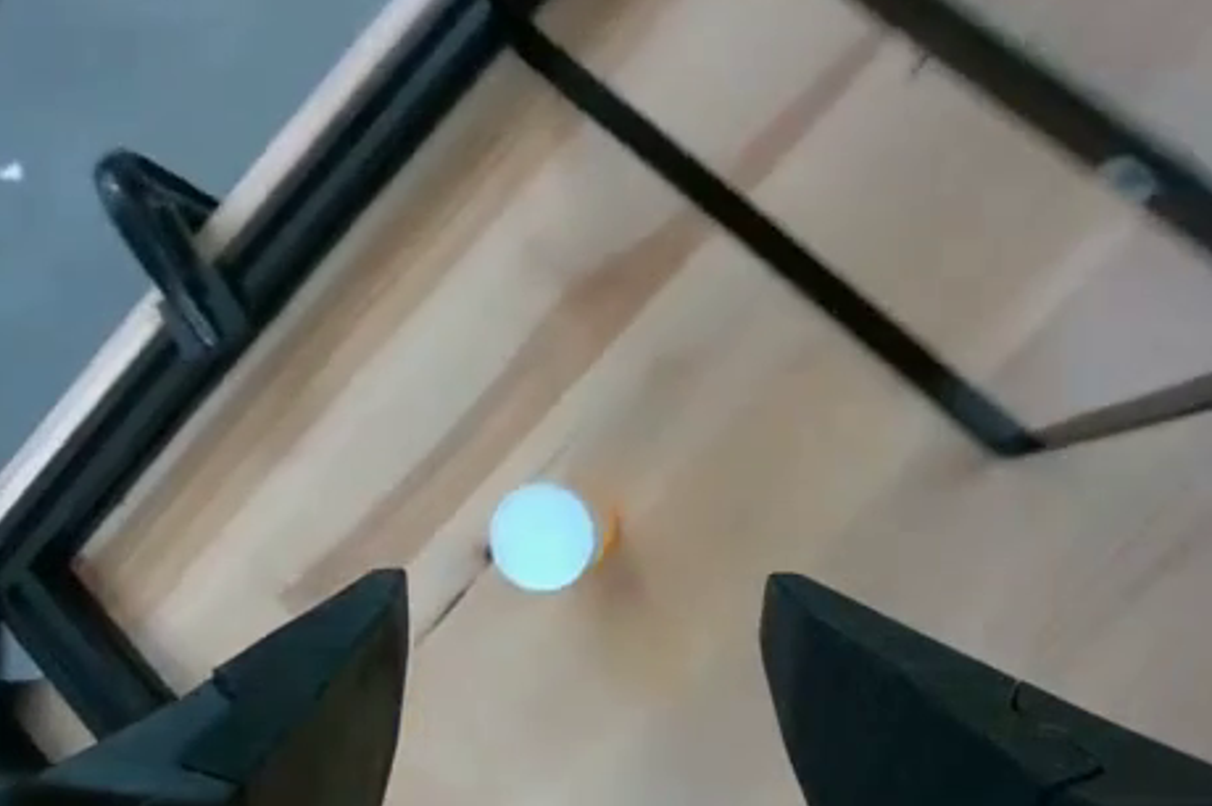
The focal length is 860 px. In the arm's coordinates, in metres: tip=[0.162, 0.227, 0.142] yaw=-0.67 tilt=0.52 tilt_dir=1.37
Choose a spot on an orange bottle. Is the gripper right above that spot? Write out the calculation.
Orange bottle: pixel (541, 536)
Where the gripper would land: (688, 582)
Error right in the image ≈ -0.031 m
Error up in the image ≈ 0.013 m
Image right, in the arm's axes = (cos(yaw), sin(yaw)) = (cos(-0.67), sin(-0.67)) = (0.784, -0.621)
Image up, in the arm's axes = (-sin(yaw), cos(yaw)) = (0.621, 0.784)
Move = error right × image right + error up × image up = -0.031 × (0.784, -0.621) + 0.013 × (0.621, 0.784) = (-0.016, 0.029) m
New position = tip + move = (0.162, 0.227) + (-0.016, 0.029) = (0.146, 0.256) m
Length of the move = √((-0.016)² + 0.029²) = 0.033 m
Lined up (within 0.02 m)? 0.033 ≥ 0.02, so no
